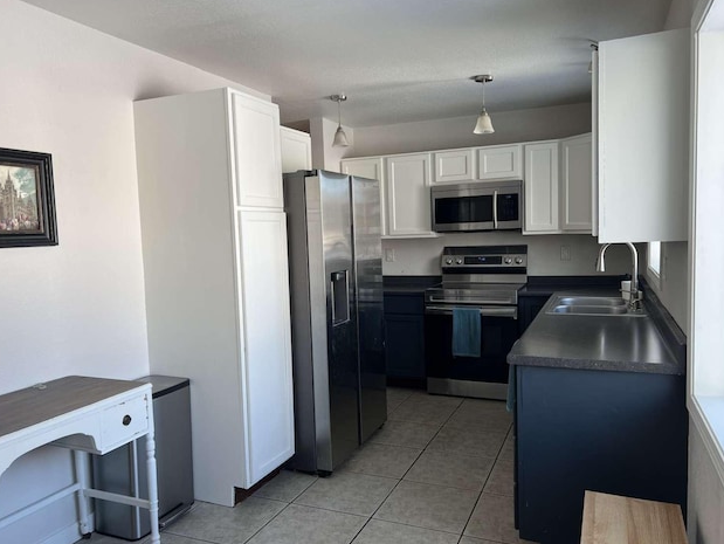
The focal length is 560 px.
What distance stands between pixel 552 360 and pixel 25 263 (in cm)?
220

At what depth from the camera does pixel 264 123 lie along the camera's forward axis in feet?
9.59

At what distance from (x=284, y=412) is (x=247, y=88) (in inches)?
86.7

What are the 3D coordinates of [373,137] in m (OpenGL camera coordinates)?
(0.11, 1.31, -5.42)

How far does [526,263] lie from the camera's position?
4910mm

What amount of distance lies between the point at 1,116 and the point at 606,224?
245 cm

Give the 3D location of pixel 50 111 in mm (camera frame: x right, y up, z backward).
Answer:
(-1379, 710, -2470)

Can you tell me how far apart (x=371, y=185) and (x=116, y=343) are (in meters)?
1.84

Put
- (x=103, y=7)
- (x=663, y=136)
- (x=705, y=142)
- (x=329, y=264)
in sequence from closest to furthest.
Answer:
(x=705, y=142), (x=663, y=136), (x=103, y=7), (x=329, y=264)

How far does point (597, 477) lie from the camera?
215cm

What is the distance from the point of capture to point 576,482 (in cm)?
218

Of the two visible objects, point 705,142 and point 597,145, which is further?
point 597,145

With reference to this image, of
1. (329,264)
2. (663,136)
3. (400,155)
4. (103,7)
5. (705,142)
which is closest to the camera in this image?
(705,142)

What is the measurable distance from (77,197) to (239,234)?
754mm

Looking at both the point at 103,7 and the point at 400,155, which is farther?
the point at 400,155

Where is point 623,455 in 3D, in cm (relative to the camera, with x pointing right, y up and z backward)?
(100, -70, -211)

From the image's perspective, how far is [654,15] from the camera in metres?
2.73

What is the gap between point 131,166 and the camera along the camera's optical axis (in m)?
2.89

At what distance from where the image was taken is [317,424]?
318 centimetres

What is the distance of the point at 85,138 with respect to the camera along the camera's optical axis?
264 centimetres

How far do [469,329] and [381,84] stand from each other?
199 centimetres

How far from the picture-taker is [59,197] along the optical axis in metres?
2.51

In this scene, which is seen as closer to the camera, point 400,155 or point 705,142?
point 705,142
